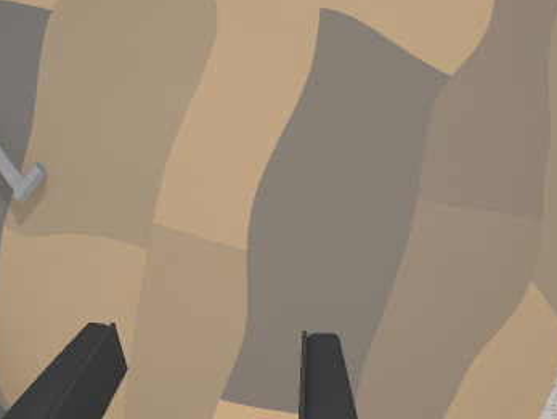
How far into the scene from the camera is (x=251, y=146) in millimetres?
135

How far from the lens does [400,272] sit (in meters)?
0.139

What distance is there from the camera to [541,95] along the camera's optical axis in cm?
13.2

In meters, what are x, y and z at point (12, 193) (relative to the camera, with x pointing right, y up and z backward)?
(-0.097, 0.006, -0.137)

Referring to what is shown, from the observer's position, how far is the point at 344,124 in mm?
134

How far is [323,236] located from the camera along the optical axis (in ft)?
0.452

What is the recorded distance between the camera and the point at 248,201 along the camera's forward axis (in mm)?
137

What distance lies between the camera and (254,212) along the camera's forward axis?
0.449 feet

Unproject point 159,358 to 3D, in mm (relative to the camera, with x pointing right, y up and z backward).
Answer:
(-42, -52, -142)

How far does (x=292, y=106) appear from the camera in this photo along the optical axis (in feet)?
0.439

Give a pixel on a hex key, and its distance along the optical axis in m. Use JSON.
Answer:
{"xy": [8, 167], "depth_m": 0.131}
